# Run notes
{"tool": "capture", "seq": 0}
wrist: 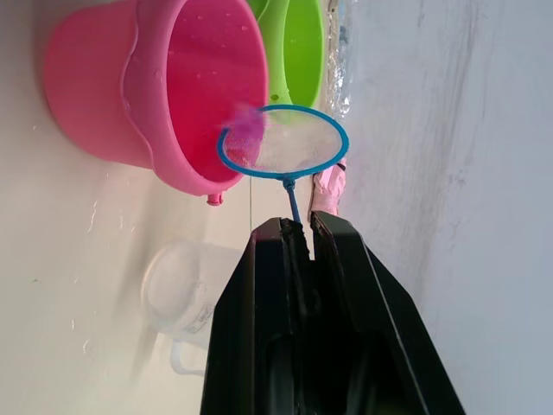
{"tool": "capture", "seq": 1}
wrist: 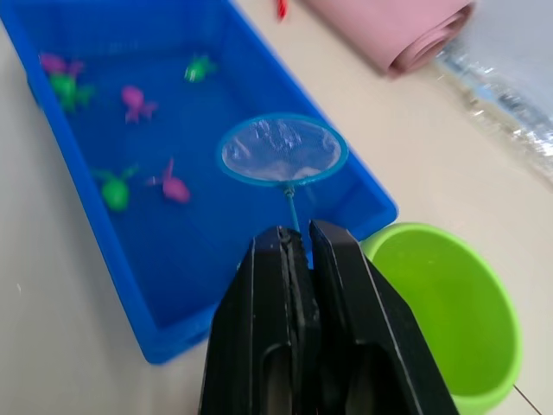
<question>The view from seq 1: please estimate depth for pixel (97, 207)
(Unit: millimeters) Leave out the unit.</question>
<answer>192</answer>
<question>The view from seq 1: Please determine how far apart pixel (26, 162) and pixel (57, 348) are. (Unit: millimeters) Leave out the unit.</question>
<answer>147</answer>
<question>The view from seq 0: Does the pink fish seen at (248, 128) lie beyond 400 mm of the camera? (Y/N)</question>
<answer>N</answer>
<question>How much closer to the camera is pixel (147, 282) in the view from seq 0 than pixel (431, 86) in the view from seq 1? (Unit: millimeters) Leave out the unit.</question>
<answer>241</answer>
